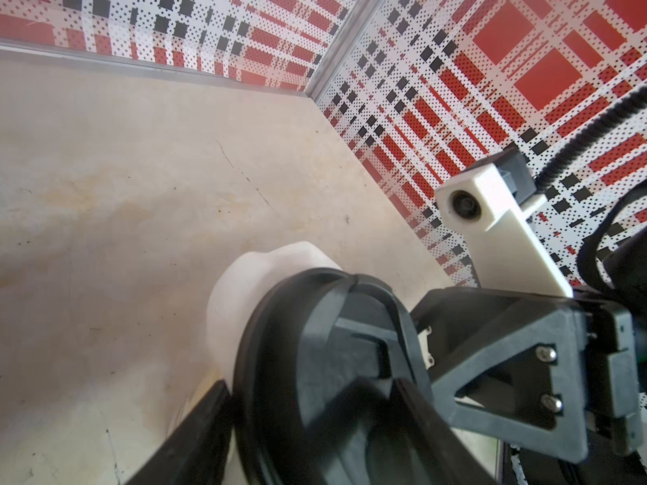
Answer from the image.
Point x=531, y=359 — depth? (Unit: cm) Somewhere near 12.7 centimeters.
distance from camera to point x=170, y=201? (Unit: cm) Depth: 29.6 centimeters.
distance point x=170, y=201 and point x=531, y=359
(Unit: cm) roughly 32.7 centimeters
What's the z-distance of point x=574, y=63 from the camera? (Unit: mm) Close to 496 millimeters.
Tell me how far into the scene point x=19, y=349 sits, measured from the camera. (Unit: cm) About 17.2 centimeters.
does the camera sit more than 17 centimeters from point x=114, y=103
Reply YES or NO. YES
